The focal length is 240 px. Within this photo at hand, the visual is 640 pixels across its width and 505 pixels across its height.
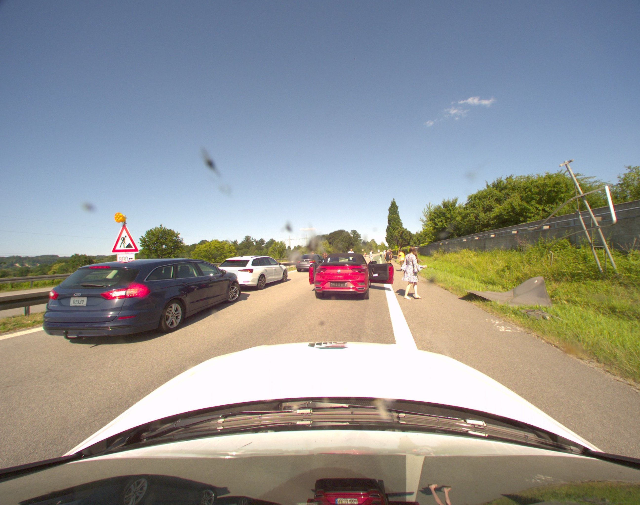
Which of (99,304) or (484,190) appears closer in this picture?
(99,304)

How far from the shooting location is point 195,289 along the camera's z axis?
5627 mm

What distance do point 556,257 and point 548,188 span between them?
6721mm

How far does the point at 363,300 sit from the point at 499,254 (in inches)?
416

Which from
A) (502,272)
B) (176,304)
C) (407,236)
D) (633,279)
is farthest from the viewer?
(407,236)

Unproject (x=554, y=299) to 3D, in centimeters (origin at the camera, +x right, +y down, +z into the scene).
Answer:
(688, 143, 716)

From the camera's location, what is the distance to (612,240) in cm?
811

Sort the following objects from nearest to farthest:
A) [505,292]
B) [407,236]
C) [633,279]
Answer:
1. [633,279]
2. [505,292]
3. [407,236]

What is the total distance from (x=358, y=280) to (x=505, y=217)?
47.2ft

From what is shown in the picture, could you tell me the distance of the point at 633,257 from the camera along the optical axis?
6515mm

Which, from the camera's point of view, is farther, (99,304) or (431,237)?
(431,237)

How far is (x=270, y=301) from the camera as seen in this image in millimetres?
7697

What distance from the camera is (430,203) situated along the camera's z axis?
4087 centimetres

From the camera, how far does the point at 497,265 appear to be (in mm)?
12326

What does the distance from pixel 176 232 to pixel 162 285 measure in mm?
38320

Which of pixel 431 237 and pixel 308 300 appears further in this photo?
pixel 431 237

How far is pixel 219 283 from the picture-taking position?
21.8 feet

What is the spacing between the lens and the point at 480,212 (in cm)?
2009

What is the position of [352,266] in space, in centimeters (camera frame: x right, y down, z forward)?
(88, 48, 744)

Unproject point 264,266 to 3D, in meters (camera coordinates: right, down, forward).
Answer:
(-2.70, 0.68, 10.71)

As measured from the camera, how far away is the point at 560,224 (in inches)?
407

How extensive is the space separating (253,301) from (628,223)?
479 inches

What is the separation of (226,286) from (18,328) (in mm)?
4247
